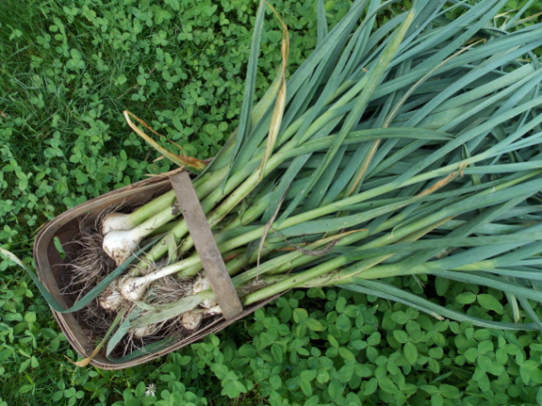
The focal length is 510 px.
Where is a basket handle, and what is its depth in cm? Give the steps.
Location: (205, 244)
Edges: (177, 172), (234, 316)
Span in pixels = √((234 - 177)² + (316 - 172)²) = 155 px
Actual span ≈ 20.6 cm
Distance from the camera = focal length × actual span / span in pixels = 510 × 20.6 / 155 = 67.8 cm
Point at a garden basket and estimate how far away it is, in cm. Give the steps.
Location: (60, 268)
Edges: (62, 214), (168, 351)
Span in pixels = √((168 - 62)² + (351 - 214)²) = 173 px
Actual span ≈ 25.5 cm
Distance from the camera = focal length × actual span / span in pixels = 510 × 25.5 / 173 = 75.2 cm
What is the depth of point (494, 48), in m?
0.671
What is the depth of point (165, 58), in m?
0.914
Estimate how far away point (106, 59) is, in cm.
92.0
